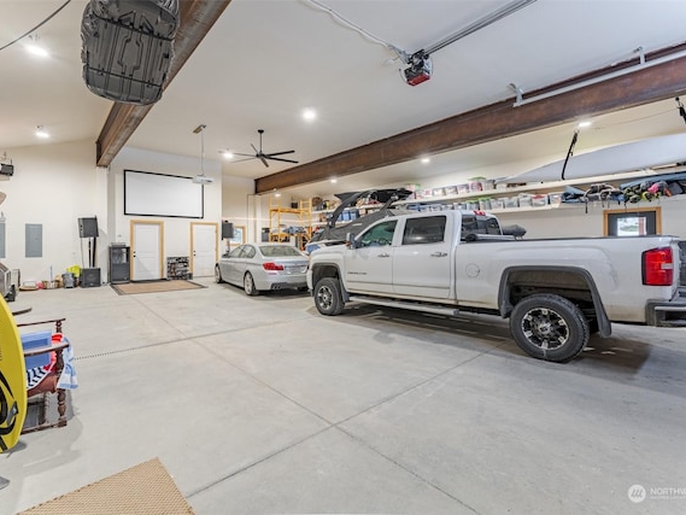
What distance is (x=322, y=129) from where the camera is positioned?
761cm

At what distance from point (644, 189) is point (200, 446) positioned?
7880mm

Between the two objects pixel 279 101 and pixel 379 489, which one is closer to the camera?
pixel 379 489

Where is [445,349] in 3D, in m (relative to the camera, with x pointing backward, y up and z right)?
(-3.72, -1.04, 1.15)

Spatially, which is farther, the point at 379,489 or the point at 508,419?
the point at 508,419

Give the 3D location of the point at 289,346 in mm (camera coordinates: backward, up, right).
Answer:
(-3740, -1040, -627)

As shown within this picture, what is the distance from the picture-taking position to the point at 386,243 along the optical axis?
479 cm

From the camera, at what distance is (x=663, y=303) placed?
2764mm

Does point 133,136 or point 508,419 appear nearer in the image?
point 508,419

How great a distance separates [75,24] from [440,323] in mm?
6156

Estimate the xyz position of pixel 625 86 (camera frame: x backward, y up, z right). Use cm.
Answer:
(-482, 247, 406)

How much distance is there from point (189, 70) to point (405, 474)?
6105 mm

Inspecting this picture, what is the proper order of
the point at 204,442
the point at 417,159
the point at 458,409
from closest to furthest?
1. the point at 204,442
2. the point at 458,409
3. the point at 417,159

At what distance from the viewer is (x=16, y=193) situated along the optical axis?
844 cm

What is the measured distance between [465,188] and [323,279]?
4.95m

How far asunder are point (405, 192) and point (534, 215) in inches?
125

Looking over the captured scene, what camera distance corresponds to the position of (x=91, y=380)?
9.05 feet

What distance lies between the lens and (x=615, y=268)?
2955 mm

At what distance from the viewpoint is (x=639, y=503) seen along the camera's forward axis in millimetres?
1524

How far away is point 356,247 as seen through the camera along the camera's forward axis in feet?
16.7

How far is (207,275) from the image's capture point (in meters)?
12.0

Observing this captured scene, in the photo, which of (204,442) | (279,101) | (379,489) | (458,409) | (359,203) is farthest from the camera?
(359,203)

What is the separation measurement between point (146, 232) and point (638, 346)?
12.2 metres
